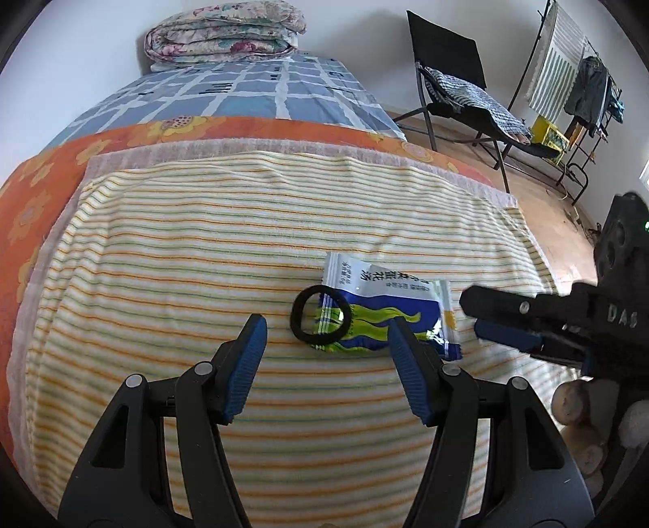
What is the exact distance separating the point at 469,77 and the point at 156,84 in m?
1.526

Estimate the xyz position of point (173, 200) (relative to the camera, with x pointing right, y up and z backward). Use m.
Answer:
(-0.132, 0.049, -0.184)

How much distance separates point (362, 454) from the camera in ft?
0.344

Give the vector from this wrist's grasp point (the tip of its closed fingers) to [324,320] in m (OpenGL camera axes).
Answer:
(-0.001, -0.001, -0.006)

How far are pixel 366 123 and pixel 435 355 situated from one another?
0.475m

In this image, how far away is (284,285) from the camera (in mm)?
160

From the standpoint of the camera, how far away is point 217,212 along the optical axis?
7.27 inches

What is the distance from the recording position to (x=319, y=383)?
0.127 meters

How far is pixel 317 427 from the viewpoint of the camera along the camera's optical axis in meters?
0.111

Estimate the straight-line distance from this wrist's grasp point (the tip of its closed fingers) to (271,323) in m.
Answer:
0.034

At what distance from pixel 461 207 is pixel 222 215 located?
0.858 feet

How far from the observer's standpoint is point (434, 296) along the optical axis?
15.4 centimetres

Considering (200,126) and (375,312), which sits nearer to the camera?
(375,312)

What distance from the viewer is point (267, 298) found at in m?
0.152

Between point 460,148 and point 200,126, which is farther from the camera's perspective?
point 460,148

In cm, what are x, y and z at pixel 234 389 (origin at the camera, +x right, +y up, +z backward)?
(-3.0, -4.4, -7.0)

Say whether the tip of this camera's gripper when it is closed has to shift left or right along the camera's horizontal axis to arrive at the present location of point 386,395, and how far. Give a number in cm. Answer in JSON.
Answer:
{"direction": "right", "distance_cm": 3.6}

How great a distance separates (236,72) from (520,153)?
2.202 meters

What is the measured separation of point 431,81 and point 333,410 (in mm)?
1226

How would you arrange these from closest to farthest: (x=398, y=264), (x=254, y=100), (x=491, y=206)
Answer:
(x=398, y=264)
(x=491, y=206)
(x=254, y=100)

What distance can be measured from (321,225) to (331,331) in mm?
93

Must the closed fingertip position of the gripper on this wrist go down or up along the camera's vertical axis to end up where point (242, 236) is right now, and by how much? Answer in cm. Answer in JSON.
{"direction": "up", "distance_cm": 4.9}

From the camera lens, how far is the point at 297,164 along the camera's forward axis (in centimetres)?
24.3

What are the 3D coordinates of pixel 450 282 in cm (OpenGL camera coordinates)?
(10.4, -2.2, -19.1)

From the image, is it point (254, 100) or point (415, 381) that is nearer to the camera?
point (415, 381)

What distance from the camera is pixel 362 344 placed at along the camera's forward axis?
13.4cm

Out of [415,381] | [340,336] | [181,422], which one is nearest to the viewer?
[181,422]
